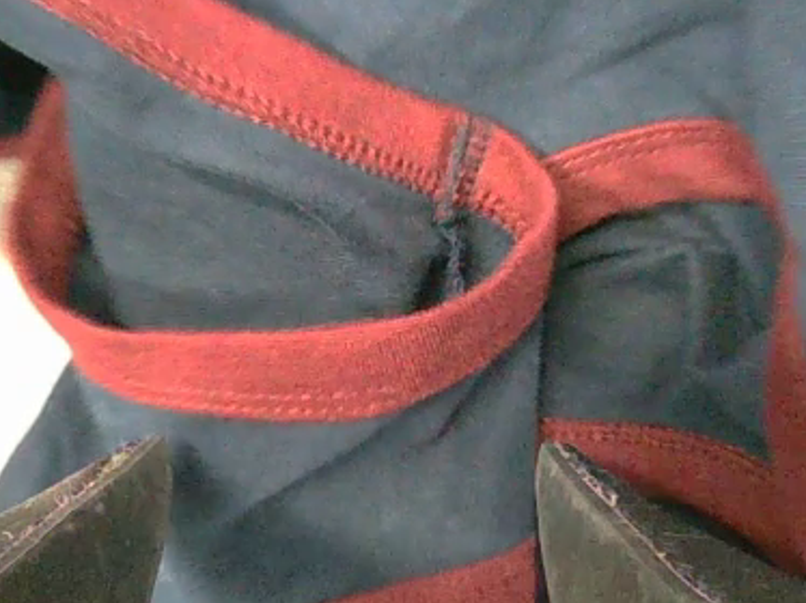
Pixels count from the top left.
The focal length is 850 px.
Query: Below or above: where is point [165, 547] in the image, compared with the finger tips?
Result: below
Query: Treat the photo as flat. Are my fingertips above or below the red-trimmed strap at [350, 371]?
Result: below
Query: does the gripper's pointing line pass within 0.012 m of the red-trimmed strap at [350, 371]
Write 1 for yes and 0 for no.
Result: 0
